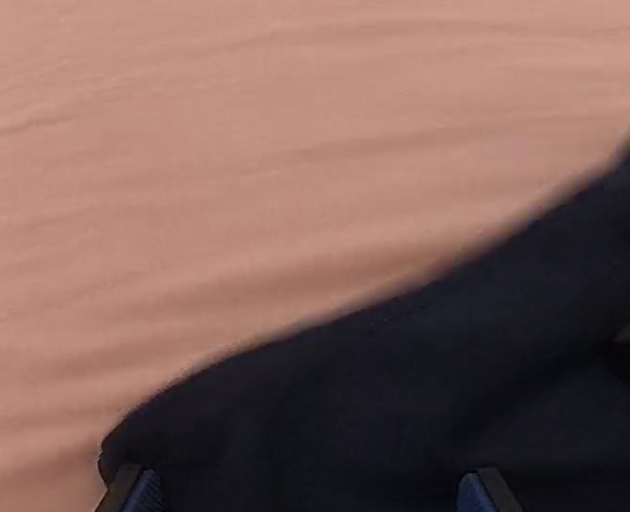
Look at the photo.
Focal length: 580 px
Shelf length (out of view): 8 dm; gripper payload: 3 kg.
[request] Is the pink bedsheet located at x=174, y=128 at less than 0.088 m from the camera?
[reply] Nope.
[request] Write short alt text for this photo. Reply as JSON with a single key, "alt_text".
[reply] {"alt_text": "Close-up of dark fabric lying against a wrinkled pinkish-tan cloth, with two gripper tips at the bottom edge."}
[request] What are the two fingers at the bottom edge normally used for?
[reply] Gripping and picking up objects
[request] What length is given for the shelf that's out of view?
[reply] 8 dm
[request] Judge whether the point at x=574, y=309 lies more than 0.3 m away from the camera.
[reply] Nope.
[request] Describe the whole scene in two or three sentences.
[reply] A softly wrinkled, pinkish-tan cloth fills the upper left of the view. A very dark, nearly black piece of what looks like fabric covers the lower right, with its edge running diagonally upward. The tips of two gripper fingers with bluish pads show at the bottom.
